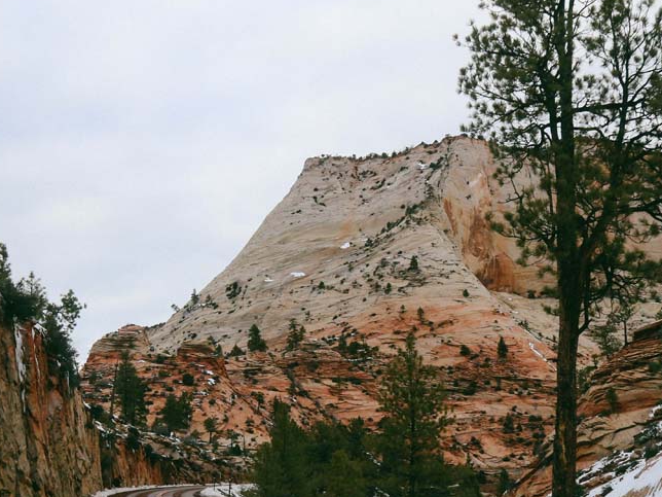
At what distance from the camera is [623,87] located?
1429cm

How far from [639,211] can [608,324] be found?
6784 mm

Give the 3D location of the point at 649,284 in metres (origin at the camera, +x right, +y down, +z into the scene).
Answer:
(6.76, 0.81, 14.18)

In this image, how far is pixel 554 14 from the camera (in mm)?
14828

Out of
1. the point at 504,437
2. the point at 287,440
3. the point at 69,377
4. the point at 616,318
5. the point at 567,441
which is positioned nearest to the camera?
the point at 567,441

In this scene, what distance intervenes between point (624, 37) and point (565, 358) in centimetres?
679

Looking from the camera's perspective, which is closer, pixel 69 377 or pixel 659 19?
pixel 659 19

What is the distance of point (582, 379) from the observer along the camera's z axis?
4957 centimetres

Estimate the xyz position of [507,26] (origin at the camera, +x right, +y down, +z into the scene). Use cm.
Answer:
(385, -486, 1491)

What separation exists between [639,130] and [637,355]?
2360 centimetres

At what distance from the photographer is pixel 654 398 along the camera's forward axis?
30955mm

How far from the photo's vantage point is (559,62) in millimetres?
14314

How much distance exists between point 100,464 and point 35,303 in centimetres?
2983

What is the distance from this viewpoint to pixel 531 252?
557 inches

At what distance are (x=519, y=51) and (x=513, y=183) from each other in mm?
2911

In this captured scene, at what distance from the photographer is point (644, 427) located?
29141 mm

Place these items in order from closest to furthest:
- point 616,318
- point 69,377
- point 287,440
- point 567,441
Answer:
point 567,441 → point 616,318 → point 69,377 → point 287,440

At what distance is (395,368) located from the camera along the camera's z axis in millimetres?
33832

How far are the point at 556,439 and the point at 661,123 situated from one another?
6.82 m

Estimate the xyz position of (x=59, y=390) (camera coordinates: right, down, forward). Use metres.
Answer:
(-12.56, 6.55, 28.51)

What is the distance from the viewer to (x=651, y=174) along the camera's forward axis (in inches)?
539

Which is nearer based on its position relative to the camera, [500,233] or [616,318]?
[500,233]

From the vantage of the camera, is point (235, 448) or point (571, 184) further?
point (235, 448)
